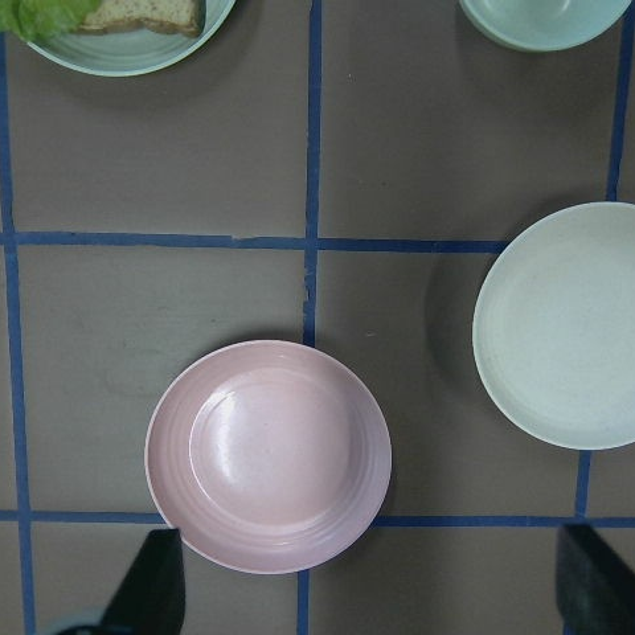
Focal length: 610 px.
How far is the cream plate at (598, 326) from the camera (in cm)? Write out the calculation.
Real size ~ 20.3 cm
Edges: (597, 203), (597, 450)
Size in the image = 450 - 203 = 247 px
Depth = focal length * real size / size in the image = 610 * 20.3 / 247 = 50.1 cm
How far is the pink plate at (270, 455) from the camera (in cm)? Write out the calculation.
Real size ~ 20.2 cm
Edges: (183, 372), (353, 542)
Size in the image = sqrt((353 - 183)**2 + (542 - 372)**2) = 240 px
Depth = focal length * real size / size in the image = 610 * 20.2 / 240 = 51.3 cm
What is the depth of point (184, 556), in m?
0.541
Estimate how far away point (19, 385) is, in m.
0.513
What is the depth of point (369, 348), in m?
0.516
